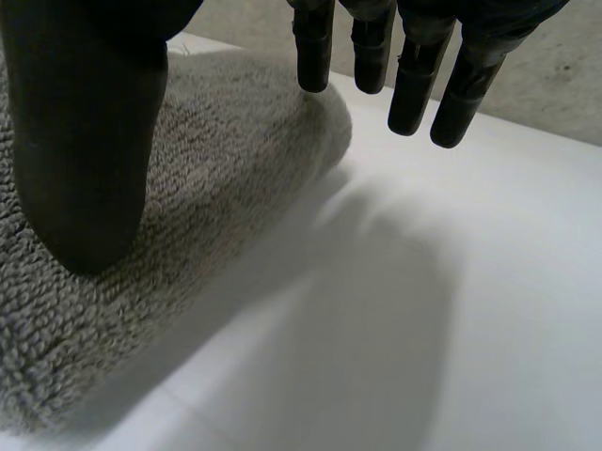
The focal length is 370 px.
Input: Which is further into the scene, pixel 320,373 or pixel 458,178?
Output: Pixel 458,178
Input: Which is further into the scene, pixel 429,357 or pixel 394,291?
Output: Pixel 394,291
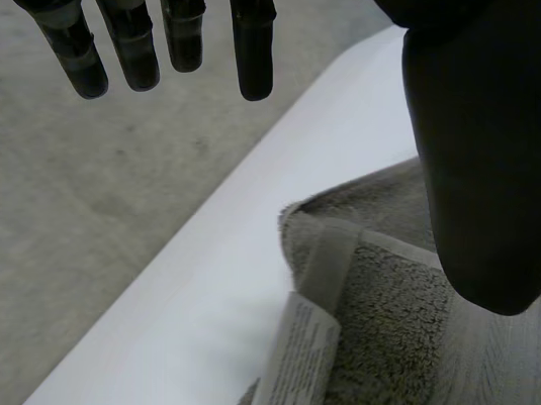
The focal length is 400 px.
Input: Which is further into the scene, pixel 191,388 or pixel 369,53?
Output: Pixel 369,53
Input: Which is further into the scene, pixel 49,146 or pixel 137,356?
Output: Pixel 49,146
